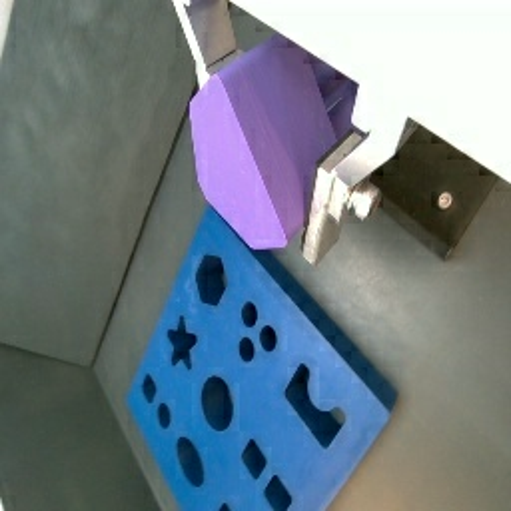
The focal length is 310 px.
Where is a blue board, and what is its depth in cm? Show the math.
Position in the image: (244, 394)
Edge pixels: (157, 327), (346, 476)
Size in pixels = √((346 - 157)² + (476 - 327)²) = 241 px
Actual size ≈ 23.7 cm
Depth = focal length × actual size / size in pixels = 310 × 23.7 / 241 = 30.5 cm
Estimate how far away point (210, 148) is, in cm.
13.9
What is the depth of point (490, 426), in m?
0.246
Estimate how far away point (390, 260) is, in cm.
28.8
